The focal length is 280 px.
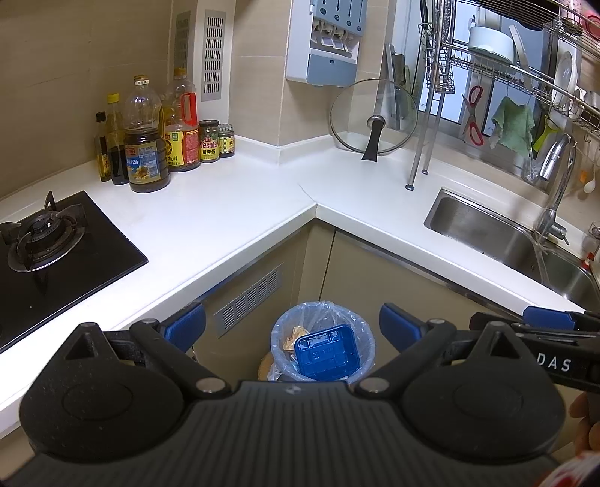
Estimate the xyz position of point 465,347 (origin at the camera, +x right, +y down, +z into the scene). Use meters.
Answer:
(0.060, 0.038, 0.077)

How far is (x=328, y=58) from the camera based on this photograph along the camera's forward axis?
0.679 metres

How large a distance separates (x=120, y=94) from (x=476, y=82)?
1242 mm

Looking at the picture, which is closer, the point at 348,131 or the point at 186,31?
the point at 186,31

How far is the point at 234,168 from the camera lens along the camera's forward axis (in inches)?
31.05

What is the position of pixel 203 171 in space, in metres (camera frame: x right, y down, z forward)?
(-0.255, -0.188, 0.753)

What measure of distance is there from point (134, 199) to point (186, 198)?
135 millimetres

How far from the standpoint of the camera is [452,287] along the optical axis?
526 mm

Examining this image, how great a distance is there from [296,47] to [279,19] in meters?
0.112

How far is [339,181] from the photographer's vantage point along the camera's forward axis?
77.8 cm

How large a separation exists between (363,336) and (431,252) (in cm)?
26.8

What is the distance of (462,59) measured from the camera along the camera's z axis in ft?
2.255

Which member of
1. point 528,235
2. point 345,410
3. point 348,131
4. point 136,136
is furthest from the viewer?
point 348,131

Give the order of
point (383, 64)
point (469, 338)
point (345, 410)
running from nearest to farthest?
point (345, 410) → point (469, 338) → point (383, 64)

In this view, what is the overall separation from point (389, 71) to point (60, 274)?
1209 mm

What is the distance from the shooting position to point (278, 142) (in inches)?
31.40

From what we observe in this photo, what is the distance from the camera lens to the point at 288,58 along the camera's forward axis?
649mm

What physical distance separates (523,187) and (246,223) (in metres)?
1.004

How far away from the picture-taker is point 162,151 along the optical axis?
0.608m

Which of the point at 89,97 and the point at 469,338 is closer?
the point at 469,338

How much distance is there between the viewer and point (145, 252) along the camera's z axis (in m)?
0.443

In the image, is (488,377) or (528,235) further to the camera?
(528,235)

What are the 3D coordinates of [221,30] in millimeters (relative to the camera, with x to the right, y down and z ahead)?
(-220, -642, 671)
